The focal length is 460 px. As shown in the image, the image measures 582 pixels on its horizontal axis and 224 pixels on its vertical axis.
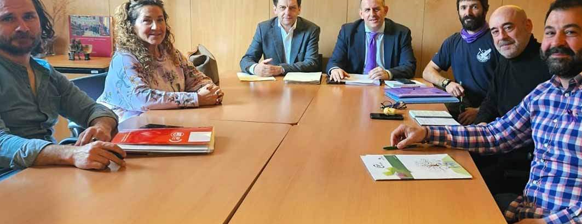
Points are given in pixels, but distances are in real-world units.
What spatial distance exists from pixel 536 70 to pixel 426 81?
3.23 ft

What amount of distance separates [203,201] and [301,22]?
9.19 feet

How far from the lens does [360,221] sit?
1.02 m

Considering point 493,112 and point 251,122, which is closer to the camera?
point 251,122

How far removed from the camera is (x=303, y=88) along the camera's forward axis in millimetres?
2826

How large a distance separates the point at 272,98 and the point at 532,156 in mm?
1280

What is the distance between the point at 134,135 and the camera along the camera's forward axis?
158 cm

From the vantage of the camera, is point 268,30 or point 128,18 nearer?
point 128,18

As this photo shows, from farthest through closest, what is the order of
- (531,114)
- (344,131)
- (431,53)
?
1. (431,53)
2. (344,131)
3. (531,114)

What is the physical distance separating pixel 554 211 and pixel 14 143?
1595 millimetres

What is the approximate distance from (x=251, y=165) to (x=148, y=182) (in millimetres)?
300

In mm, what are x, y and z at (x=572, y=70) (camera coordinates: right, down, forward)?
(828, -122, 1338)

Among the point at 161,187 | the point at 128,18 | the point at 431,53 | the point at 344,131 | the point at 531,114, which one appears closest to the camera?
the point at 161,187

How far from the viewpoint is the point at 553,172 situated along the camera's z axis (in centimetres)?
138

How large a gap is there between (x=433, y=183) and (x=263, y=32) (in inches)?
109

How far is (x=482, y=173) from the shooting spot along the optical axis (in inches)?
74.8

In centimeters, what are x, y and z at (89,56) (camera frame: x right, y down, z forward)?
(-182, -51, 426)

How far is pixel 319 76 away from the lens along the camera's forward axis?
3.16 meters

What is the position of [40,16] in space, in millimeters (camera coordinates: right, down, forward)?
(-965, -369, 1819)

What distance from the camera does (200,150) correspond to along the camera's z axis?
1.51 m

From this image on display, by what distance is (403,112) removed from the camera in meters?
2.16

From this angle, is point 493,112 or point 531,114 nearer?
point 531,114

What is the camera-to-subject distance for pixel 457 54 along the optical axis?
10.2 feet
